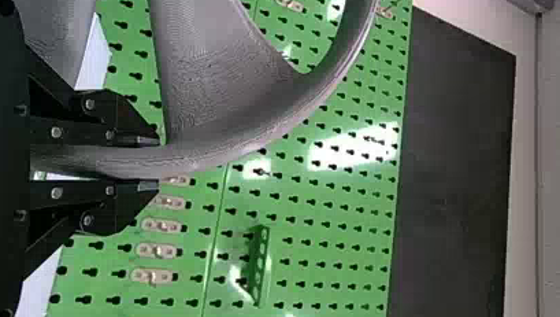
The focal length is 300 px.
Taking 1000 mm as the threshold, is the spot at pixel <288, 290> beyond it from the camera?
Nope
How much distance separates the camera from the spot at pixel <405, 95>, in mm?
975
dist the spot at pixel <337, 272> to the spot at pixel <130, 47>, in mm?
709
I want to know how far the spot at pixel <337, 272> is from the camera. Report lengths in mm.
747
From this vantage point, how far off is the spot at pixel <93, 253>, in mm?
554
Quick one: depth of the spot at pixel <378, 294>, in mm?
788
